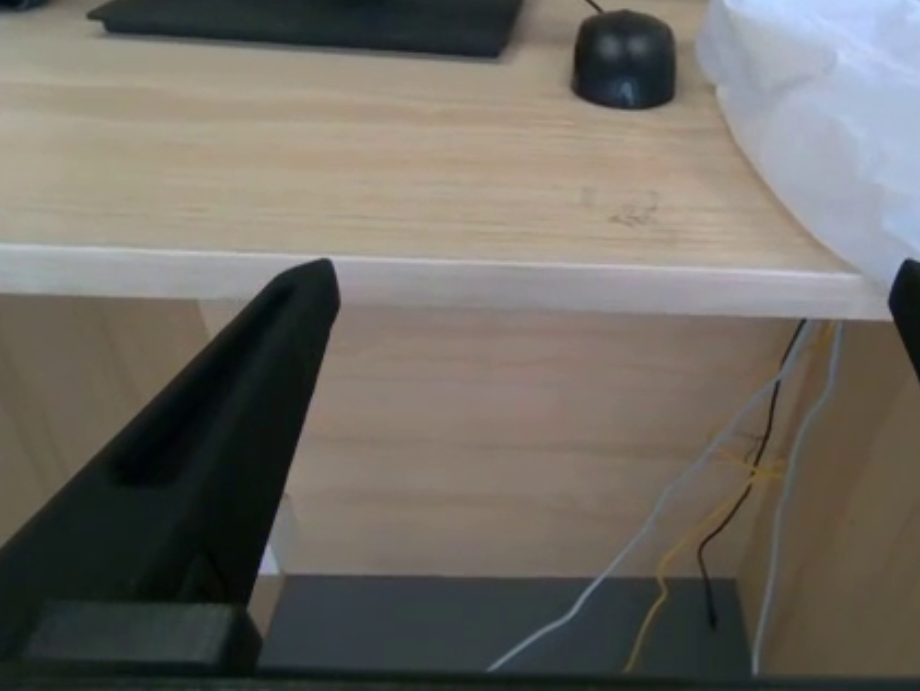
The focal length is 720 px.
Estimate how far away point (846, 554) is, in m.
0.761
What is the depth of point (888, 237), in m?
0.213
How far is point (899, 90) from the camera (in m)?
0.208
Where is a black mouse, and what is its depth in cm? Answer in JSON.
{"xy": [623, 53], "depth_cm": 32.8}
